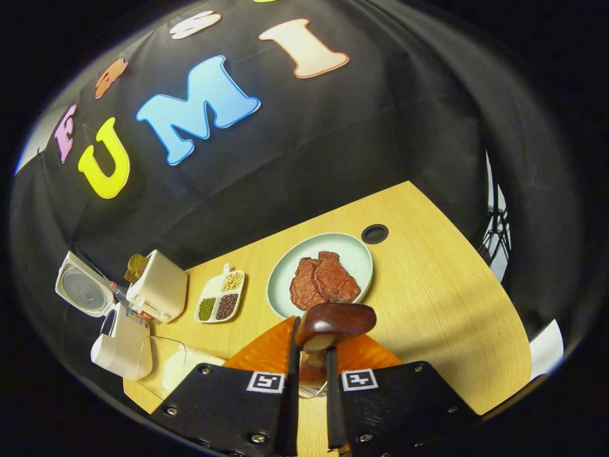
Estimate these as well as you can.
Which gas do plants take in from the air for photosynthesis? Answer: Carbon dioxide
Which is the more faraway one, the point at <336, 320> or pixel <365, 129>? Answer: Comparing pixel <365, 129> and the point at <336, 320>, the more distant object is pixel <365, 129>.
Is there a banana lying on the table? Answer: No, there isn't.
I want to know how far the pale green plate at <283, 279> is from the camera. In meters, please. Answer: Measured from the camera, the pale green plate at <283, 279> is 0.384 m away.
Measure the straight-line distance from the pale green plate at <283, 279> to the point at <336, 320>. In meters, please. Answer: Measured in 3D, the distance from the pale green plate at <283, 279> to the point at <336, 320> is 0.324 m.
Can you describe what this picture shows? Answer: A gripper holds a dark reddish-brown object over a table with a plate of browned meat-like pieces, a divided dish and white containers, in front of a black cloth with colourful letters.
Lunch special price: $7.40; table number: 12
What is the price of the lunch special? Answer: The lunch special costs $7.40.
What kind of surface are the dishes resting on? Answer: A light wooden tabletop
